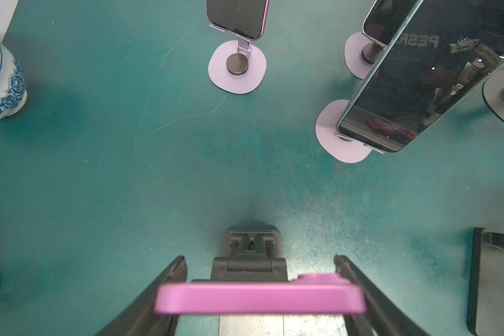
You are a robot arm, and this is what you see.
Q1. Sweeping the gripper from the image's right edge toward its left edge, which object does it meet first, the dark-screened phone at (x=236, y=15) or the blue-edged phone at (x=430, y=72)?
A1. the blue-edged phone

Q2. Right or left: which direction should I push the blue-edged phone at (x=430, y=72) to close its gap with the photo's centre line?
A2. left

